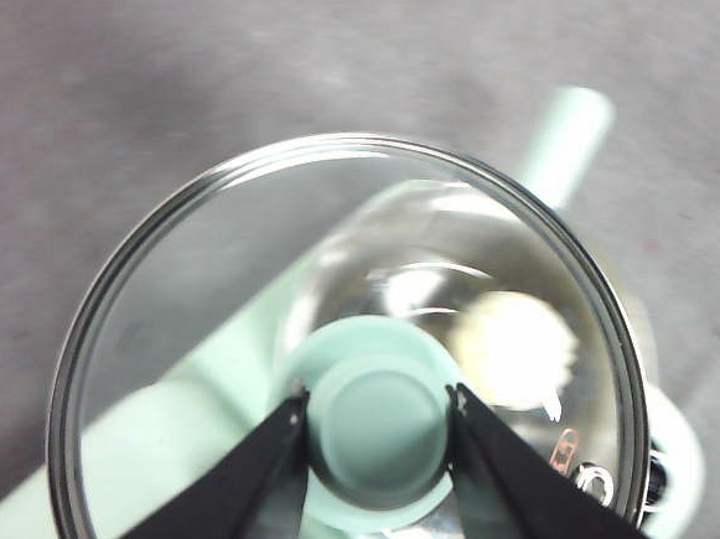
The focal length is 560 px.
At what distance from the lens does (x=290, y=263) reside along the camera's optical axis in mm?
370

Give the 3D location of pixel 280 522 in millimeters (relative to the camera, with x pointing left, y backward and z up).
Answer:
(13, -96, -43)

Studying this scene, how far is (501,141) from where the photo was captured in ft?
1.362

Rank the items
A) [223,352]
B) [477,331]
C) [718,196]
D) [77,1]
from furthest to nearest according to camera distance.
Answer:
1. [718,196]
2. [77,1]
3. [223,352]
4. [477,331]

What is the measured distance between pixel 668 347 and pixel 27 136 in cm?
45.8

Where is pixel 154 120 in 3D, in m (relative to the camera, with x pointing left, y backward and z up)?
(0.139, -0.387, 0.101)

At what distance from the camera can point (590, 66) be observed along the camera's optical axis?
439mm

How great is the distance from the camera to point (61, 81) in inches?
15.19

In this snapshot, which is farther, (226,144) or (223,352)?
(226,144)

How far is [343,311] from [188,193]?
0.203 ft

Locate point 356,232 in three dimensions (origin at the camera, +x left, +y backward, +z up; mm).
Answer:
(1, -186, 12)

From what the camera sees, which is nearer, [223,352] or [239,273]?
[223,352]

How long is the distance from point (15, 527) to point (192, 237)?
184 millimetres

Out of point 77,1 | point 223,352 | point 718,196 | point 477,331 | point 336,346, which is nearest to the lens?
point 336,346

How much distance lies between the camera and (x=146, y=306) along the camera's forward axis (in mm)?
360

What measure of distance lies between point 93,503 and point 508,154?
0.336m

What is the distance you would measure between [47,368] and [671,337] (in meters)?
0.412

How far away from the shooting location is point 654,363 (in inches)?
15.44

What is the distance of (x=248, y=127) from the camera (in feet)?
1.292

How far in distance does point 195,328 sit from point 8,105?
193 mm

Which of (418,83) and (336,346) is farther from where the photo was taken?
(418,83)

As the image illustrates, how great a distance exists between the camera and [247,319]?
308 mm

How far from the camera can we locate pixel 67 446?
0.466 feet
